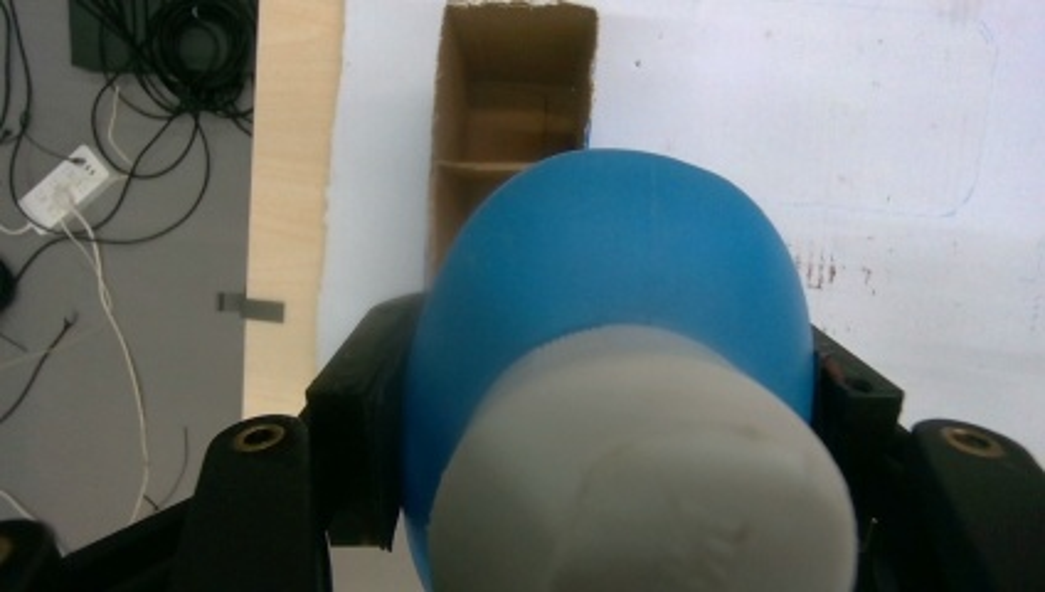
> Which is nearer to the camera, would you say: the power strip or the box?
The box
> To pick up the power strip, how wide is it across?
104 millimeters
> Length of the power strip (longest side)?
217 millimeters
